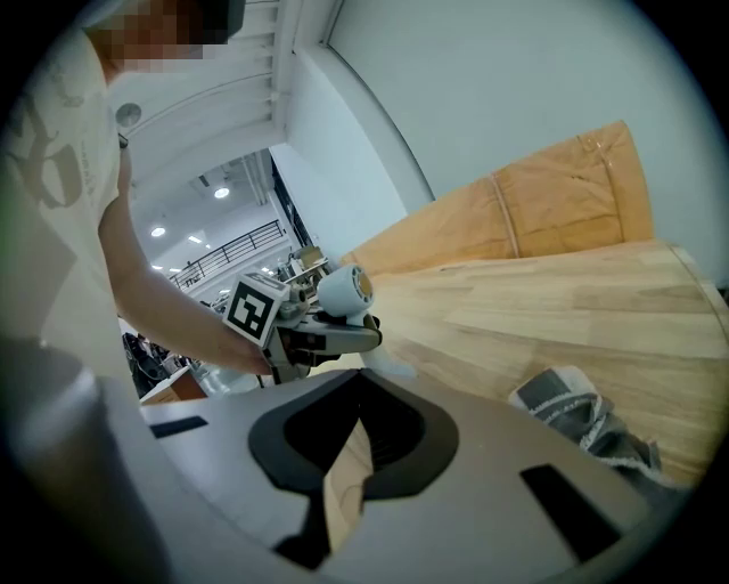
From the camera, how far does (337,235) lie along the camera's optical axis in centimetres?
171.3

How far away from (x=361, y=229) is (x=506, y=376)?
124.1 cm

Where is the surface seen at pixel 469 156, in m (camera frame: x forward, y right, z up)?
(0.555, 0.451, 0.555)

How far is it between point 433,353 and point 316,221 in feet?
7.26

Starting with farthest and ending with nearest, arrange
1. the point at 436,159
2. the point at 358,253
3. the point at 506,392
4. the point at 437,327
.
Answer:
the point at 358,253 > the point at 436,159 > the point at 437,327 > the point at 506,392

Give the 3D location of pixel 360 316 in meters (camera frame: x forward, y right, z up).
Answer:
(0.216, -0.003, -0.036)

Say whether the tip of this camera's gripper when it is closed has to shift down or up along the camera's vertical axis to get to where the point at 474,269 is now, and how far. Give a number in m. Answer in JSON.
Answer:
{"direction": "up", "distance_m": 0.113}

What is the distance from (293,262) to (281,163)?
70.19 inches

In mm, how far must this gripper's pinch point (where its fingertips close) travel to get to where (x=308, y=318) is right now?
132

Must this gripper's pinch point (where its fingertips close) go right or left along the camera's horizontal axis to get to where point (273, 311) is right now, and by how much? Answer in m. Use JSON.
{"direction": "left", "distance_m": 0.090}

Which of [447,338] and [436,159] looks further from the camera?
[436,159]

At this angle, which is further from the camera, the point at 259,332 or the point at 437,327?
the point at 437,327

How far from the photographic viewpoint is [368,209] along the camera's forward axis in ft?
3.45

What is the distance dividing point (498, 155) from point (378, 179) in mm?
575

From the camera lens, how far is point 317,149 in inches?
46.79

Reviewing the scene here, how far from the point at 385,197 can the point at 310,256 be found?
1409mm

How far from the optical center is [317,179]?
1.47 m

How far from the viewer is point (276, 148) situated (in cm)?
211.1

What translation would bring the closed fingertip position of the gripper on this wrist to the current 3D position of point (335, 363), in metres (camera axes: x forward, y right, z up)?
(0.273, -0.057, -0.121)

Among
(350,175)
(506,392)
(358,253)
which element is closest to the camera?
(506,392)

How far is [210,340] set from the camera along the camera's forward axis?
174 millimetres

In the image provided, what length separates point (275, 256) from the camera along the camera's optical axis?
210.30 inches

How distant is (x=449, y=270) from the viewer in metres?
0.61

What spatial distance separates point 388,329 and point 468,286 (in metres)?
0.24

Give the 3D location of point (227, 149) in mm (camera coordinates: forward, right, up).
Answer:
(1303, -1512, 1540)

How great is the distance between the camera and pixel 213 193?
3.76 metres

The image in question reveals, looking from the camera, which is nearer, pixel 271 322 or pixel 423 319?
pixel 271 322
